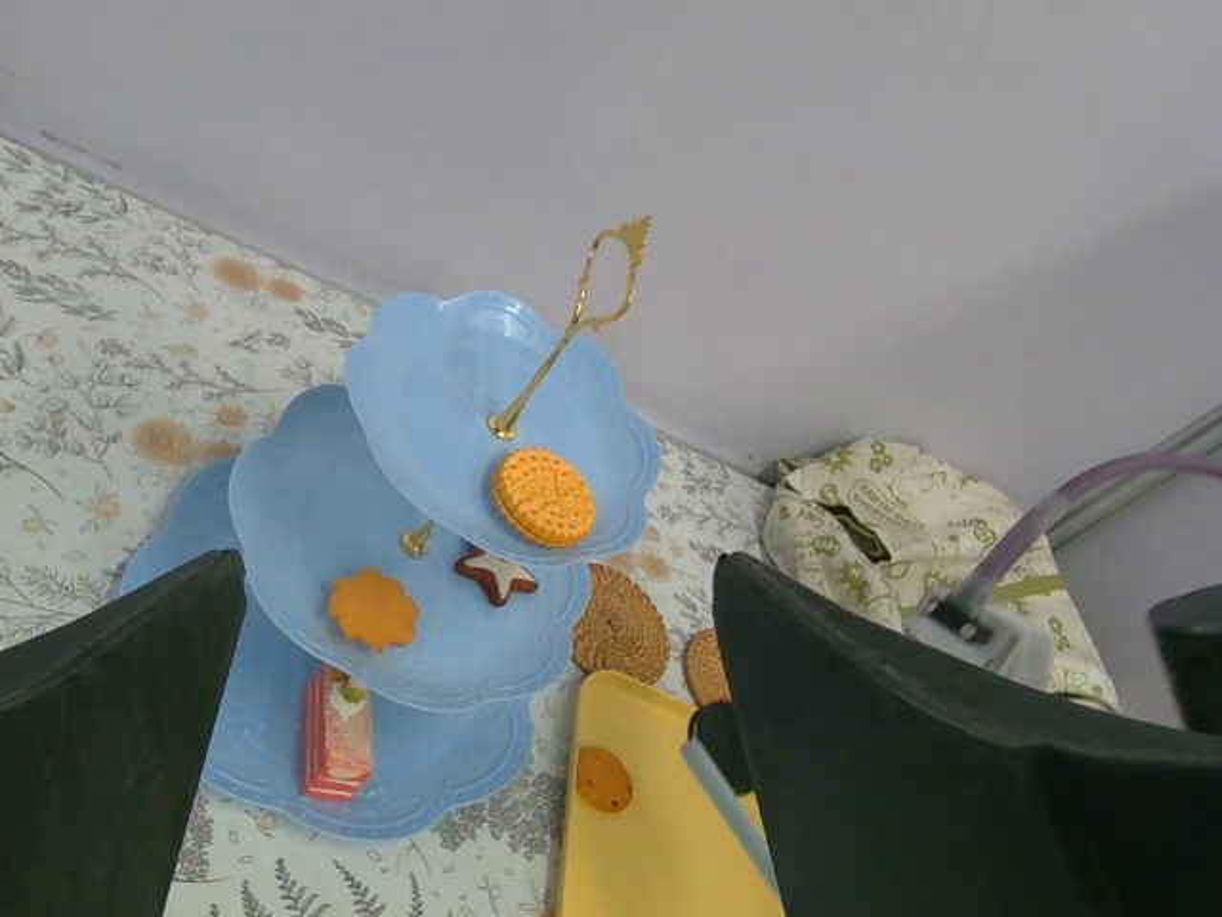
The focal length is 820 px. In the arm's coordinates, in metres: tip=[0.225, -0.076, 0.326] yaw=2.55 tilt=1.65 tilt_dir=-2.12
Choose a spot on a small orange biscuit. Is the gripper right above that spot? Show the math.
Small orange biscuit: at (541, 488)
Where the gripper would land: below the image
Error right in the image ~ 0.081 m
Error up in the image ~ 0.150 m
Image right, in the arm's axes = (cos(yaw), sin(yaw)) = (cos(2.55), sin(2.55)) = (-0.830, 0.558)
Image up, in the arm's axes = (-sin(yaw), cos(yaw)) = (-0.558, -0.830)
Move = error right * image right + error up * image up = 0.081 * (-0.830, 0.558) + 0.150 * (-0.558, -0.830) = (-0.151, -0.079) m
New position = tip + move = (0.225, -0.076) + (-0.151, -0.079) = (0.074, -0.155) m
Distance to move = sqrt((-0.151)**2 + (-0.079)**2) = 0.170 m
Lined up (within 0.02 m)? 0.170 >= 0.02, so no
